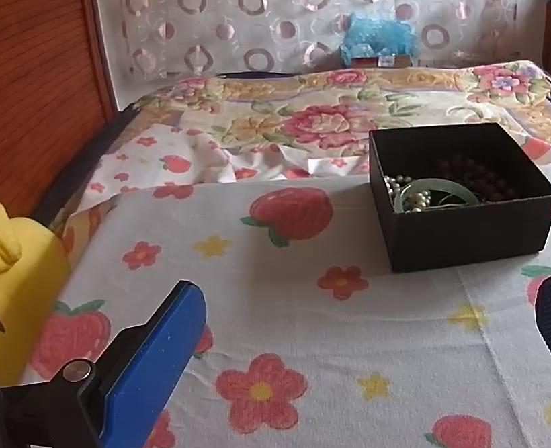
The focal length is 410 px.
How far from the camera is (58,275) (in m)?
0.574

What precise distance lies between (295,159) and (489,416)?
0.822 metres

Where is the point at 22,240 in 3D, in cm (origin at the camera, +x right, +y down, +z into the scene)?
(-37.3, 3.8, 52.2)

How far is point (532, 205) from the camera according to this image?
249 millimetres

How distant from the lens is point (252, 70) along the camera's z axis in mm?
2086

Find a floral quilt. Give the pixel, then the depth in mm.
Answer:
(345, 111), 1189 mm

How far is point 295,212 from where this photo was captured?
37.4cm

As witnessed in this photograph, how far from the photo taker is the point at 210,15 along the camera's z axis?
75.83 inches

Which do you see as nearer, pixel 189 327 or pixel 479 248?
pixel 189 327

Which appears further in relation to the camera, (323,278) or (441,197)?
(441,197)

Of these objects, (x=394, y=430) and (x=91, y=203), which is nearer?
(x=394, y=430)

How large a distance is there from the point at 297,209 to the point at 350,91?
103.7 cm

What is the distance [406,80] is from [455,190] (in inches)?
44.18

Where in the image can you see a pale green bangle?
[432,192]

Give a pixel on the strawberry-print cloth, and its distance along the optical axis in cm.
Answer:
[345, 354], 25.0 cm

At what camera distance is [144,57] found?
2075mm

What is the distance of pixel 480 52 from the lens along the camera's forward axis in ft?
6.005

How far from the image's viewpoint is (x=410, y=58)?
5.934 ft

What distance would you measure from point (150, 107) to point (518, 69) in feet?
4.208

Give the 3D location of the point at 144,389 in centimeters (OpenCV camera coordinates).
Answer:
(-3.1, 3.7, 8.5)
